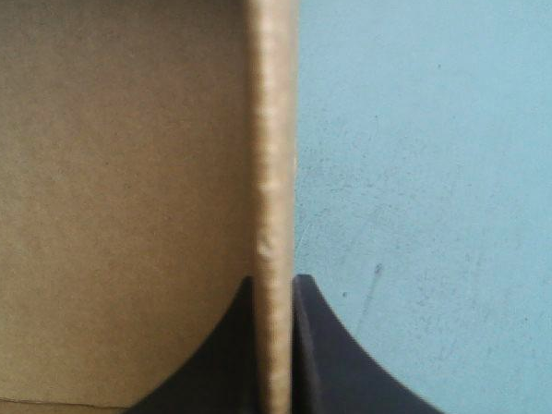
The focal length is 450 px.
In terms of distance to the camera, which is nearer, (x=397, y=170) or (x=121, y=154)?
(x=121, y=154)

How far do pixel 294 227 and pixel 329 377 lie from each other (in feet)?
1.093

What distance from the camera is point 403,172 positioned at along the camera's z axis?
0.425 meters

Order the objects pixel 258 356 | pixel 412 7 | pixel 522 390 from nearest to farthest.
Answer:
pixel 258 356 → pixel 522 390 → pixel 412 7

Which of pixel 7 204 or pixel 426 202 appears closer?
pixel 7 204

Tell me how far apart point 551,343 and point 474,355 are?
0.069 metres

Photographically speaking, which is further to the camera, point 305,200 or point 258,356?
point 305,200

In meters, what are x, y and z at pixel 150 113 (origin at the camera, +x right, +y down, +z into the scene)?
(-0.044, -0.033, 0.159)

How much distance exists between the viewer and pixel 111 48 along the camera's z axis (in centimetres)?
15.5

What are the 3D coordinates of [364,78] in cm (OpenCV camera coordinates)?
(8.6, -12.6, 44.3)

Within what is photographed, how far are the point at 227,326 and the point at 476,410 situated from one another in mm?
367

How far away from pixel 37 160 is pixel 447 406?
0.361m

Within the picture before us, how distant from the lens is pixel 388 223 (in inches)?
16.30

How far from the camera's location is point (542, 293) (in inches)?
16.08

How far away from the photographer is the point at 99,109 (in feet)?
0.522

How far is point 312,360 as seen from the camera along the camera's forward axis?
0.266 feet

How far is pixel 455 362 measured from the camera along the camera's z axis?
0.391 metres

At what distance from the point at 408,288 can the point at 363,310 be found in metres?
0.044

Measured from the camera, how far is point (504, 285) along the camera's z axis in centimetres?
40.8

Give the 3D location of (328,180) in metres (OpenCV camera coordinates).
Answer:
(0.048, -0.024, 0.419)

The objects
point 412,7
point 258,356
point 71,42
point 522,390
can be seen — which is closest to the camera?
point 258,356

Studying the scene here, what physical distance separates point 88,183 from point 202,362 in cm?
10.8

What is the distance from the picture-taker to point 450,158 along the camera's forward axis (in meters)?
0.431
